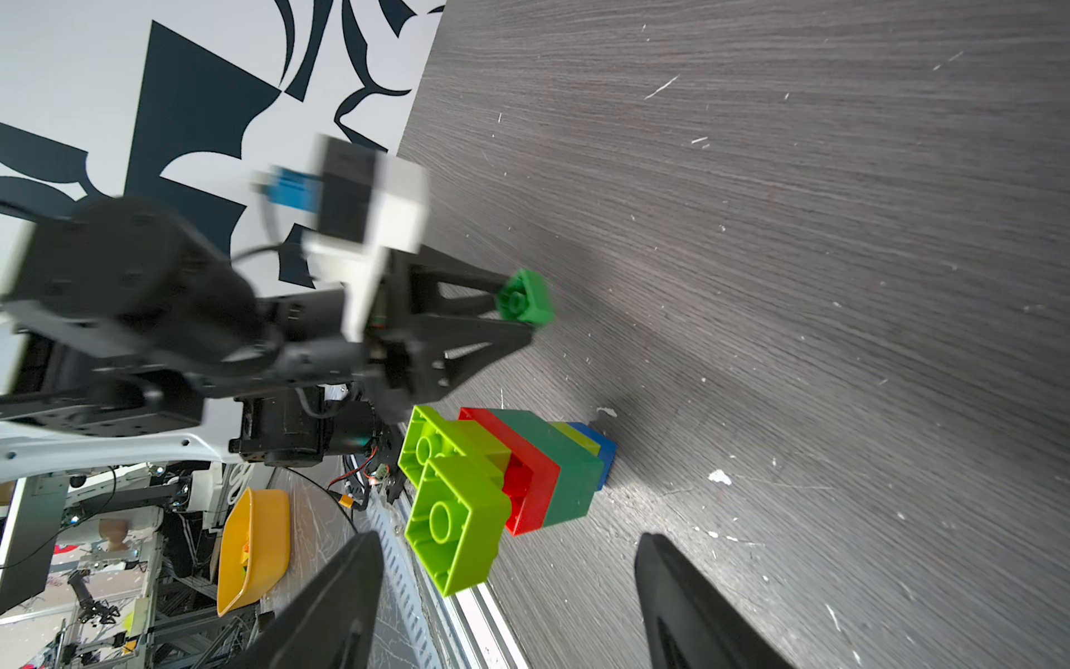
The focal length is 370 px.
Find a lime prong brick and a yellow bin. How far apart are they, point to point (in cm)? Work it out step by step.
Lime prong brick: pixel (458, 517), depth ≈ 14.3 cm
Yellow bin: pixel (254, 553), depth ≈ 59.4 cm
Offset in the image plane ≈ 46.8 cm
Depth offset = 59.4 - 14.3 = 45.1 cm
Total distance = √(offset in the image plane² + depth offset²) = √(46.8² + 45.1²) = 65.0 cm
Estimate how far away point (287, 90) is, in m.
0.550
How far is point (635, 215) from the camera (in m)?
0.265
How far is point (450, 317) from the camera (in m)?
0.218
